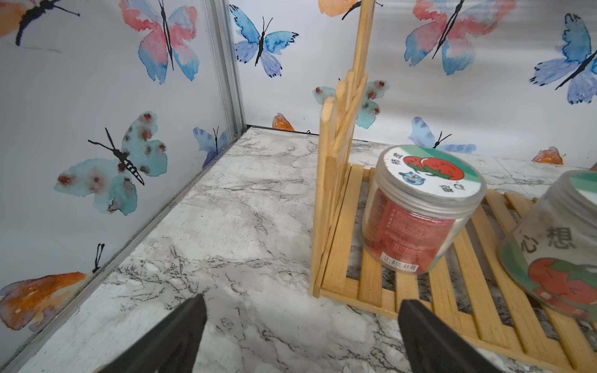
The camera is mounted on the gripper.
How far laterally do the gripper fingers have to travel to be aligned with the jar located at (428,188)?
0.093m right
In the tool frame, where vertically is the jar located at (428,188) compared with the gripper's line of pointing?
0.019m up
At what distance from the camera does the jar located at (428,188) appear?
0.154m
